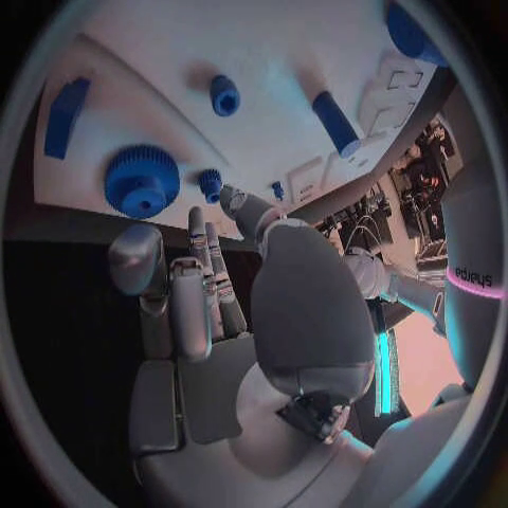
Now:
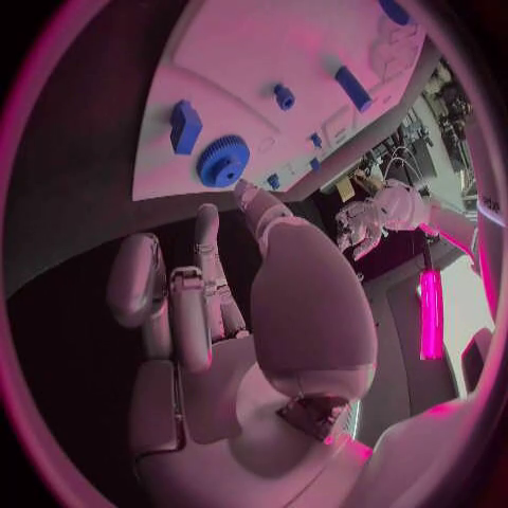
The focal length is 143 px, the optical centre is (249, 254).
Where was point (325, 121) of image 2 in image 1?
[291, 170]
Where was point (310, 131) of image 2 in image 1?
[271, 178]
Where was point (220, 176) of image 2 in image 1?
[128, 200]
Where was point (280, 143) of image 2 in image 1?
[229, 180]
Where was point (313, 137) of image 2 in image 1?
[275, 185]
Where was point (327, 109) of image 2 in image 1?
[296, 153]
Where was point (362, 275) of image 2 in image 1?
hidden
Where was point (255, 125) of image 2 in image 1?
[189, 142]
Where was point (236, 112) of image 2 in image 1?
[157, 111]
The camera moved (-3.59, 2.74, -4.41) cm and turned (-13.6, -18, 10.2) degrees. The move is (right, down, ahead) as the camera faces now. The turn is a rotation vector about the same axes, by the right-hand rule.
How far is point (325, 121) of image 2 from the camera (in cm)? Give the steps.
Same point in image 1: (291, 170)
Lens distortion: too large to triangulate
Estimated depth ≈ 16.6 cm
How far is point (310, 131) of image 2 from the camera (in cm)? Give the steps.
Same point in image 1: (271, 178)
Lens distortion: too large to triangulate
Estimated depth ≈ 17.8 cm
